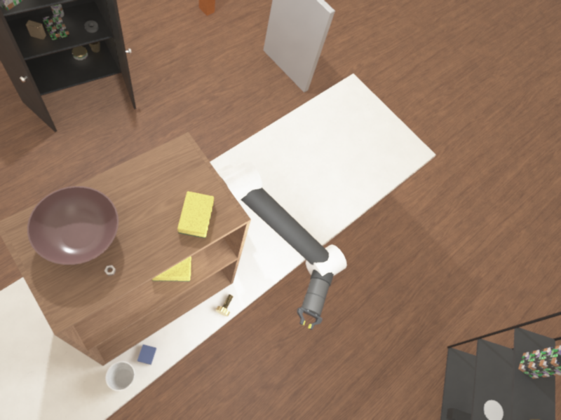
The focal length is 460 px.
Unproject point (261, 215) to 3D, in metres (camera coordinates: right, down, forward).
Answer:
(-0.058, 0.016, 1.440)

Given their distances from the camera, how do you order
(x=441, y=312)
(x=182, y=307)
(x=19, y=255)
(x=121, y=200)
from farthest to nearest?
(x=441, y=312) → (x=182, y=307) → (x=121, y=200) → (x=19, y=255)

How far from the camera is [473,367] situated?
2.410 metres

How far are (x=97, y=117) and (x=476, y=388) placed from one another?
2431 mm

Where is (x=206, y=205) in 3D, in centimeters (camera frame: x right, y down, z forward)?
(-17.3, -1.1, 108.4)

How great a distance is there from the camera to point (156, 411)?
6.858 ft

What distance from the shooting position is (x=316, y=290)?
5.044 feet

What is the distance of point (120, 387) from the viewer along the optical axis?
141.0 cm

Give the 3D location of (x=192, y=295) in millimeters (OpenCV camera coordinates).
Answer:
(-298, 291, 1567)

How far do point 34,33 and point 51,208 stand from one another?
6.179 feet

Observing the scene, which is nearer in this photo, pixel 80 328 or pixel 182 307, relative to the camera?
pixel 80 328

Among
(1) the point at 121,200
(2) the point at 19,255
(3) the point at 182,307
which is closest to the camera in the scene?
(2) the point at 19,255

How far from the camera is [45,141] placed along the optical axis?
8.374ft

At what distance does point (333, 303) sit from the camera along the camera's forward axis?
8.010 ft

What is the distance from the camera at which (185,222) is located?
105.7 centimetres

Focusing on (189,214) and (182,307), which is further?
(182,307)

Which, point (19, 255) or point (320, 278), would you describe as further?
point (320, 278)

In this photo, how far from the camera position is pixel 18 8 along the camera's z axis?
2.174 meters

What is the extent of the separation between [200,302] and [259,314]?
2.737 feet

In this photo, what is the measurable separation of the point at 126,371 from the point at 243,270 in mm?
496

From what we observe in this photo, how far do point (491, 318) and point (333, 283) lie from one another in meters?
0.908

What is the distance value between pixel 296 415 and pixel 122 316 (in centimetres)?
127.1

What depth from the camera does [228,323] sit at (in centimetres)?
230.6
